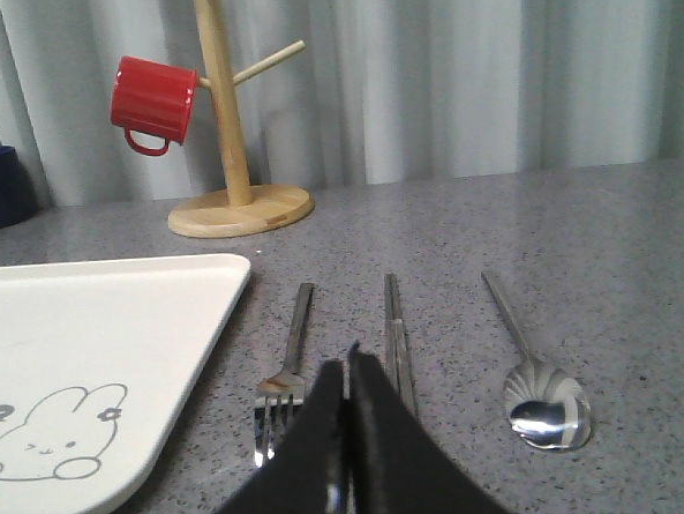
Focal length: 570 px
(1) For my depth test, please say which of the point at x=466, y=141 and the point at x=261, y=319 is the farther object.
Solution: It would be the point at x=466, y=141.
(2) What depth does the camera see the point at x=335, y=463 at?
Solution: Estimated at 3 in.
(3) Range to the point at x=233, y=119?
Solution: The point at x=233, y=119 sits about 22 in away.
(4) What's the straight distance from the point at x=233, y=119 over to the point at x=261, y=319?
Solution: Straight line: 10 in.
